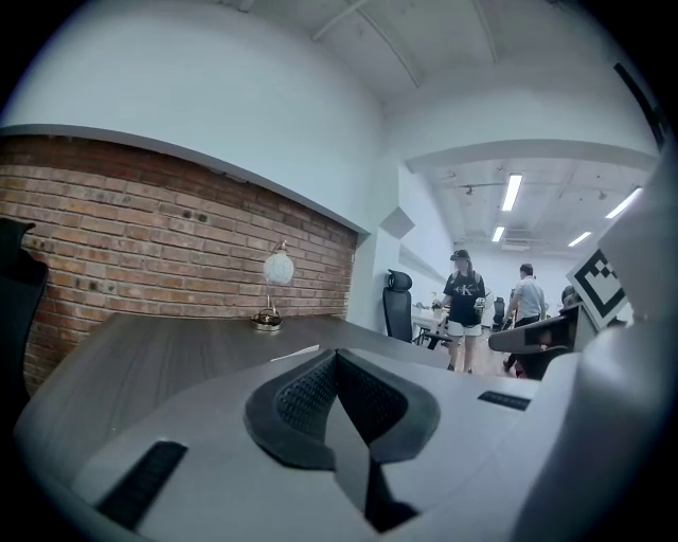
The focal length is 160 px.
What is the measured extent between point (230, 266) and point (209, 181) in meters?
0.41

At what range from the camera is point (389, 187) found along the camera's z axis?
3.739 ft

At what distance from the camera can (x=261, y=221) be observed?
76.0 centimetres

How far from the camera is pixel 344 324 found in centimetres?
94.5

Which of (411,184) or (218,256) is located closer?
(218,256)

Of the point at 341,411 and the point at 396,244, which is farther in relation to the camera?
the point at 396,244

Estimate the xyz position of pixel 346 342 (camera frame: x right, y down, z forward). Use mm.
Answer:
(50, 301, 662)

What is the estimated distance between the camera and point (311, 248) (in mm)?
1003

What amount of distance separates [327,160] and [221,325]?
1044mm

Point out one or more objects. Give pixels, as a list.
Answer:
- case (295, 353)

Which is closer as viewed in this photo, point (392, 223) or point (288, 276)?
point (288, 276)

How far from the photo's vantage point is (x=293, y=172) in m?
0.71

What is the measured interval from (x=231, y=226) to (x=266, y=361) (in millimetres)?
612

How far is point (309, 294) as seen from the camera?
1.02 metres

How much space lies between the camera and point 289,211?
34.21 inches

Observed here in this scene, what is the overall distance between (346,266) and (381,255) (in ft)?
0.98

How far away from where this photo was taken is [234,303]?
2.271 ft

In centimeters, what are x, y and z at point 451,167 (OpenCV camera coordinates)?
(194.6, -177.3, 203.4)
